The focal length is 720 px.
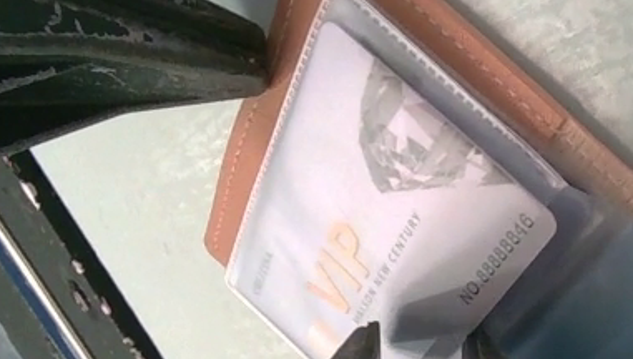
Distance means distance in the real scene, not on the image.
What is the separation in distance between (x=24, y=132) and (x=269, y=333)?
0.09 m

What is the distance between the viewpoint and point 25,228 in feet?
0.96

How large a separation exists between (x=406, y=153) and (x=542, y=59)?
0.03 meters

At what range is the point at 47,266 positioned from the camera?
295mm

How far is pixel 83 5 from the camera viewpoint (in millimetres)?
122

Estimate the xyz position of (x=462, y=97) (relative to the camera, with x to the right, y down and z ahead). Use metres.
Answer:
(0.024, -0.013, 0.117)

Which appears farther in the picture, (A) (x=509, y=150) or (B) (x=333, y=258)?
(B) (x=333, y=258)

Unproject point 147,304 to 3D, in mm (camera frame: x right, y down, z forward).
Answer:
(-57, 44, 254)

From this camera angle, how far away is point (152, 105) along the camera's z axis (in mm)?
150

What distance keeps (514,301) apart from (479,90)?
39mm

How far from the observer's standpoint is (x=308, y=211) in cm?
15.2

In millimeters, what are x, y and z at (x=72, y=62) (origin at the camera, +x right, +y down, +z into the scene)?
(-39, -19, 126)

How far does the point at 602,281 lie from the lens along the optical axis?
113 mm

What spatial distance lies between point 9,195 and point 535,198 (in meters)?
0.23

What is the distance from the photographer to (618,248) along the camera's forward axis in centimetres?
11.0

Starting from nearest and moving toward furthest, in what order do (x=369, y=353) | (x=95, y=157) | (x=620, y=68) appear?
(x=620, y=68) → (x=369, y=353) → (x=95, y=157)

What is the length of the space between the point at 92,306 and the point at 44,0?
19.0 cm

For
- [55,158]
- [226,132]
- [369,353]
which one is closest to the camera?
[369,353]

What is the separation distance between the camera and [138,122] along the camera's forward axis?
20.5 cm

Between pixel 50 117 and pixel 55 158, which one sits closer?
pixel 50 117

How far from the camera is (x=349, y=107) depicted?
0.13 metres

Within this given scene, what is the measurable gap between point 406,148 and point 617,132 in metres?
0.04

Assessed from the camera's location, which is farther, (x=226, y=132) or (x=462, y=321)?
(x=226, y=132)
